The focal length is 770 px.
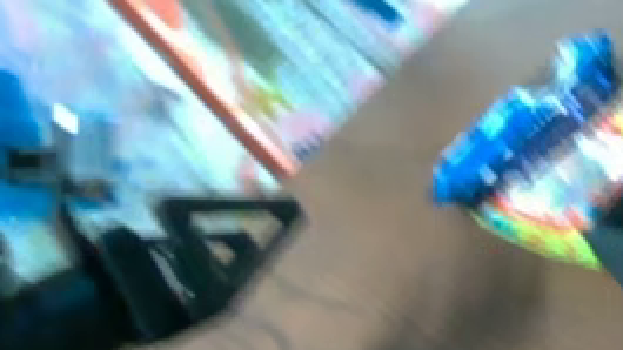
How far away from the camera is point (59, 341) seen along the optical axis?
38.7cm

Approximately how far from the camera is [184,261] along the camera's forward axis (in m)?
0.38

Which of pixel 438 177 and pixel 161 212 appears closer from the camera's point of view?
pixel 161 212

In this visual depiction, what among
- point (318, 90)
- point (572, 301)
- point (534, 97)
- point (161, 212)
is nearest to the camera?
point (161, 212)

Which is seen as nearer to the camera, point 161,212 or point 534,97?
point 161,212

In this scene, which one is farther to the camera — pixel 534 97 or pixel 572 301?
pixel 534 97

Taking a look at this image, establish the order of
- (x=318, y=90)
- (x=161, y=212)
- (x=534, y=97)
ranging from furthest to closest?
1. (x=318, y=90)
2. (x=534, y=97)
3. (x=161, y=212)

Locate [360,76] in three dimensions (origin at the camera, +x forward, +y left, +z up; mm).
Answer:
(1304, -88, 165)

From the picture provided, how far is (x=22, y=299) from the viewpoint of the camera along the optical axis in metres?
0.39

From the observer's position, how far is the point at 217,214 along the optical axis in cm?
39.8

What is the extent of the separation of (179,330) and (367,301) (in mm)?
237

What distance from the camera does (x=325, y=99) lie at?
1.30 meters

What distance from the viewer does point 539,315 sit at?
42.7 cm

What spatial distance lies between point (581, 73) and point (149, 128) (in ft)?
2.71

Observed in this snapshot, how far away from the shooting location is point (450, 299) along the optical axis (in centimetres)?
51.1

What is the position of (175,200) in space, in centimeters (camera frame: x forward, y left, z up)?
(38.6, 6.3, -1.3)

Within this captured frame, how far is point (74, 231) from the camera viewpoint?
1.364 feet

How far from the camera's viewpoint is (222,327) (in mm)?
777

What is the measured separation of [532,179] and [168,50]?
0.84 meters

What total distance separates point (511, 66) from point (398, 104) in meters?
0.19

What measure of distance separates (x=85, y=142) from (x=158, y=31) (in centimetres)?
84.2

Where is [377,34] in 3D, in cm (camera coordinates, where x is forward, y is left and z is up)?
(130.1, -11.6, 23.6)

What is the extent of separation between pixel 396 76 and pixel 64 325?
703 millimetres
